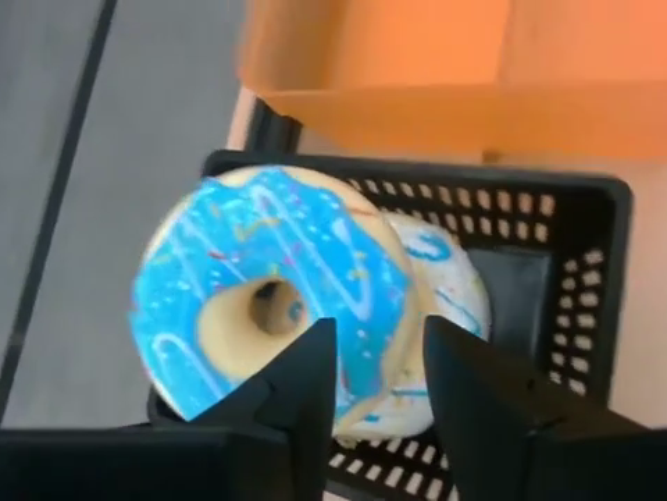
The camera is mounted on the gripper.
the point at <380, 454> z distance from camera:
157 mm.
camera-to-point at <516, 301> distance:
185 mm.
the point at <318, 341> camera range:
89 mm.
farther target (the point at <114, 394>, the point at <571, 217>):
The point at <114, 394>.
camera-to-point at <496, 457> distance:
67 mm.
measured distance the point at <516, 301> to the point at <646, 333>:
48 mm.
camera range to the point at <646, 333>:
165 mm.
